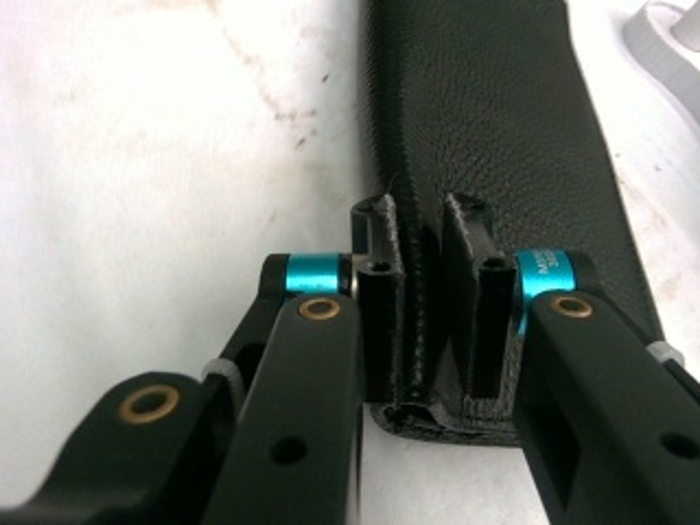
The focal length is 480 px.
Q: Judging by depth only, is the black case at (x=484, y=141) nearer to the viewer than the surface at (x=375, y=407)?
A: no
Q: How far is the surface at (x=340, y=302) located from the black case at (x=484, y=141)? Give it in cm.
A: 9.1 cm
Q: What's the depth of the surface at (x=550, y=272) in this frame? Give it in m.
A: 0.085 m
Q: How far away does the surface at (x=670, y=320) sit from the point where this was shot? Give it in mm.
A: 153 mm
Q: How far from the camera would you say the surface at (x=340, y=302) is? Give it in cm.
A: 7.7 cm
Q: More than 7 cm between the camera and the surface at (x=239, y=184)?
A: yes
